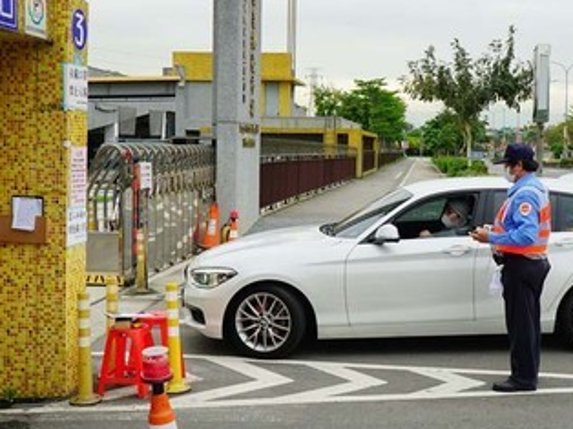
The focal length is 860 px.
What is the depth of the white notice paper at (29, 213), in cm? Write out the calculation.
Endpoints: (27, 196), (27, 231)
Physical size ≈ 25.1 cm
Apparent size = 231 − 196 = 35 px
Depth = focal length × physical size ÷ apparent size = 860 × 25.1 ÷ 35 = 616.7 cm
